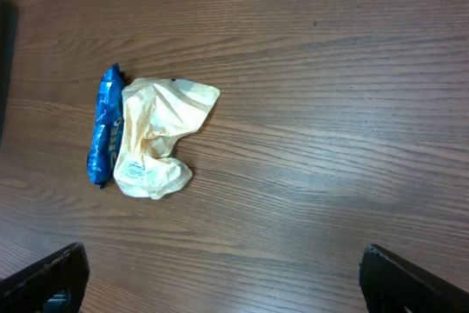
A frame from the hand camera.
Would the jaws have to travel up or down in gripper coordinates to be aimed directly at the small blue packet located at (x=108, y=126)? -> Move down.
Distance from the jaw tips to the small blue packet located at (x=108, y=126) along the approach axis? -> 0.336 m along the approach axis.
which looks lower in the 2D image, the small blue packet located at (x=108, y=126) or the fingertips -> The fingertips are lower in the 2D image.
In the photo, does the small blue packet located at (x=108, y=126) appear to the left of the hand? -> yes
